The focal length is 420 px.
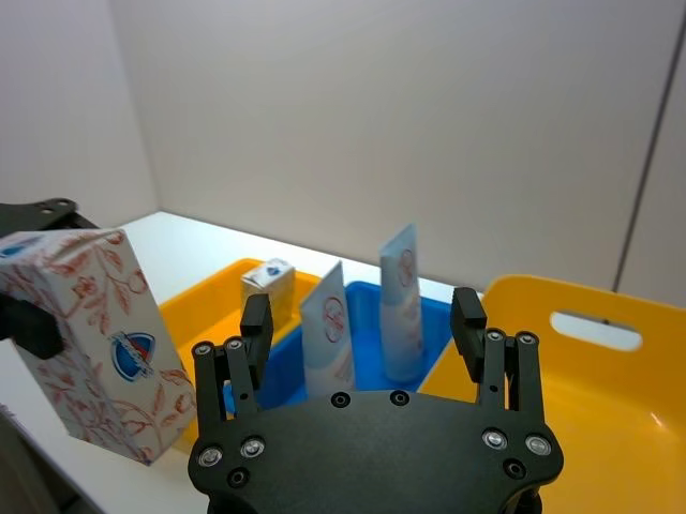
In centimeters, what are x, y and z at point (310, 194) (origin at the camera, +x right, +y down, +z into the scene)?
(-6.1, -10.7, 74.5)

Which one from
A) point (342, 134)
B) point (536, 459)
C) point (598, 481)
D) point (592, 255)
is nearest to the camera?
point (536, 459)

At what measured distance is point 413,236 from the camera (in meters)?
0.43

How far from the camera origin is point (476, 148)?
0.56 meters

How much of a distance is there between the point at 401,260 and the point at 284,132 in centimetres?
41.7

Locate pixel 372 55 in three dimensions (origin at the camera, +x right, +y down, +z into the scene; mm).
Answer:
(39, -279, 585)

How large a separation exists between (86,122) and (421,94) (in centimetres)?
69.2

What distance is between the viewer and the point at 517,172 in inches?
21.40

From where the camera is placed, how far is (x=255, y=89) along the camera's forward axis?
717 millimetres

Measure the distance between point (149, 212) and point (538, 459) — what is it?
106.6 centimetres

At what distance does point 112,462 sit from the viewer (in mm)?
401

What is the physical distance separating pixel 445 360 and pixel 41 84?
0.87 meters

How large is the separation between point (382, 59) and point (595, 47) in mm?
259

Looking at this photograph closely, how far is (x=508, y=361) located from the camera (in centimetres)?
15.2

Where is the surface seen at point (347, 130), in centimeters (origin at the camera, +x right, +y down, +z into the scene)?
(0.5, -19.3, 65.3)

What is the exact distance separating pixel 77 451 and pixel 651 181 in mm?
672

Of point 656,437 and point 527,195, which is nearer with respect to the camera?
point 656,437

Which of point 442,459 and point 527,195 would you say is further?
point 527,195

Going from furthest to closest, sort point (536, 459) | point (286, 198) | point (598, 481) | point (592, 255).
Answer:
point (286, 198), point (592, 255), point (598, 481), point (536, 459)

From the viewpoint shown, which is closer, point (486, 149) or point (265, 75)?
point (486, 149)

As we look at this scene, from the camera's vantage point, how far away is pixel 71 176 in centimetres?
85.5

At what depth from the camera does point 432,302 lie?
0.48 metres

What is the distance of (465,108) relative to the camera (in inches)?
21.52
